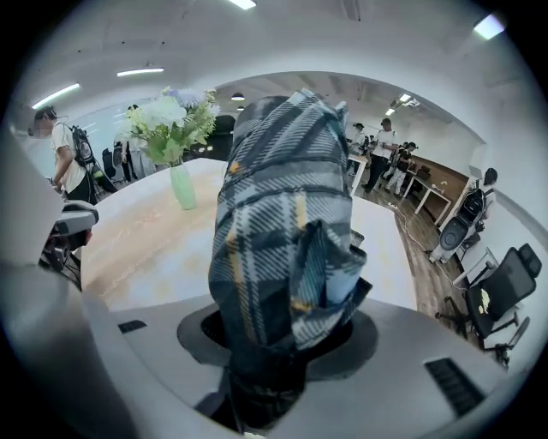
Point (182, 190) nearer to the lens than point (165, 267)?
No.
How far away does point (383, 225) sit from the point where this was shot?
About 352 mm.
Estimate the camera's range to point (206, 272).
About 202 mm.
What depth would a depth sensor at the camera report for point (195, 121)?
About 206 mm.
Need the farther of point (193, 252) and point (172, 277) from the camera.
Point (193, 252).
Find the real distance, not the image one, between point (182, 190) and point (172, 277).
About 223 mm.
